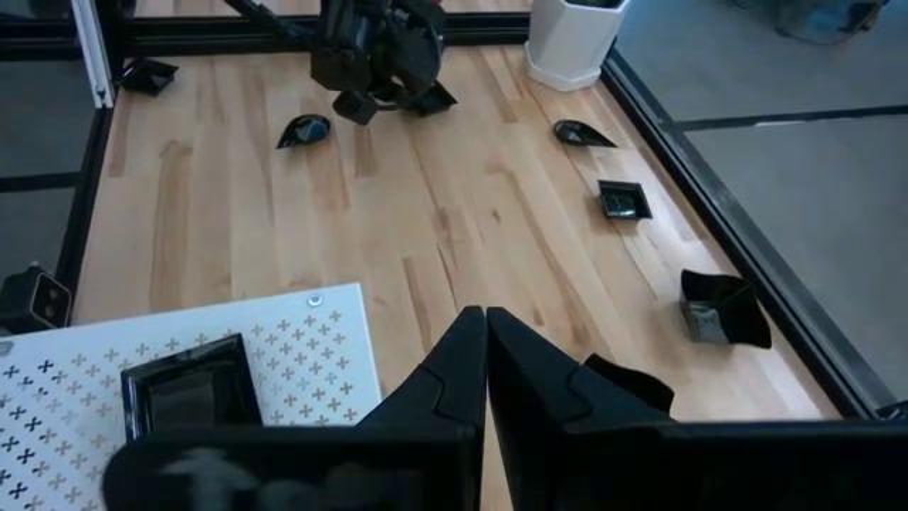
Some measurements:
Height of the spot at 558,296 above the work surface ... 0.000 meters
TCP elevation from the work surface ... 0.330 meters
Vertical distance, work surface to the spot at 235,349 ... 0.166 meters
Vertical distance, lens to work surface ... 0.427 meters
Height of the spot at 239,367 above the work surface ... 0.165 meters
